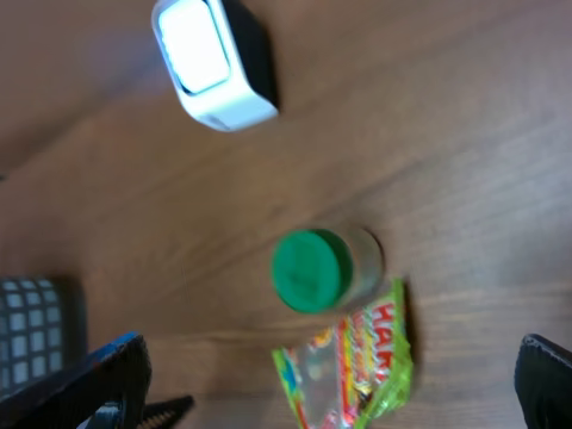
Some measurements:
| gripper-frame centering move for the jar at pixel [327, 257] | 4 mm to the left and 81 mm down |
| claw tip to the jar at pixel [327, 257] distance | 198 mm |
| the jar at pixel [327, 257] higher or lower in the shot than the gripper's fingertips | higher |
